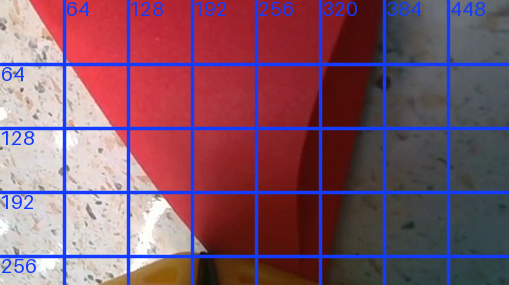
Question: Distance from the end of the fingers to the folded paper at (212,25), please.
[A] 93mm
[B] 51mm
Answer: B

